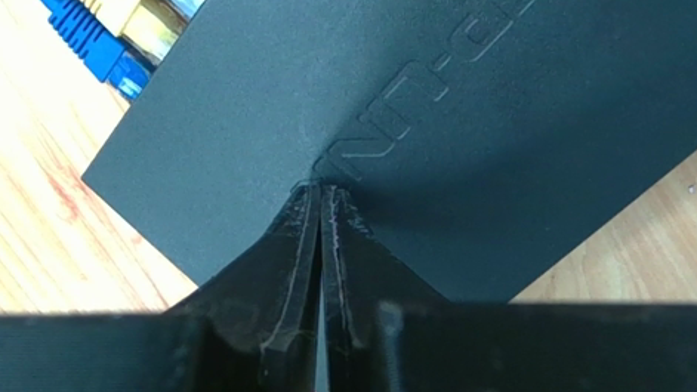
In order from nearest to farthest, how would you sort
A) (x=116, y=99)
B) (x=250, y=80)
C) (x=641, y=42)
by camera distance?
(x=641, y=42), (x=250, y=80), (x=116, y=99)

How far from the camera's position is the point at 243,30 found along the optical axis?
142 millimetres

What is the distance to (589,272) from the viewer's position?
0.172 meters

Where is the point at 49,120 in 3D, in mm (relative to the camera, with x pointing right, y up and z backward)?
(-94, 24, -195)

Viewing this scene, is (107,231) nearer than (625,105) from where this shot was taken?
No

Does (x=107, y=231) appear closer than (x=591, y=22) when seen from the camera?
No

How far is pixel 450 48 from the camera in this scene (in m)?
0.132

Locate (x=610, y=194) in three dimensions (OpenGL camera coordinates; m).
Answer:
(0.056, 0.001, -0.139)

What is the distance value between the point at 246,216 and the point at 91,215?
0.239 feet

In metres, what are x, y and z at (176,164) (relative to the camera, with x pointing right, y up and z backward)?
(-0.043, 0.008, -0.159)

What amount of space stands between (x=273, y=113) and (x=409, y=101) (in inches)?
1.27

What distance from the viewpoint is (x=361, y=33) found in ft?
0.444

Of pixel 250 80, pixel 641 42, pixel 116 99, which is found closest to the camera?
pixel 641 42

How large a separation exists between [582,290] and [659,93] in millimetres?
65

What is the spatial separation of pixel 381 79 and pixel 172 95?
2.04 inches

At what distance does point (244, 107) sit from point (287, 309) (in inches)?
3.06

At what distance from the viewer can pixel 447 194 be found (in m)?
0.146

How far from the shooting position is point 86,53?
163 mm

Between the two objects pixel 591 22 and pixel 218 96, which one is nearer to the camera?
pixel 591 22

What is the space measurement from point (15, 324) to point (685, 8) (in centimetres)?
12.7

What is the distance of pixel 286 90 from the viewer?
5.69 inches

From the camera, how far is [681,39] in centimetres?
12.3

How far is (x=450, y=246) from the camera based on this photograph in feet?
0.495
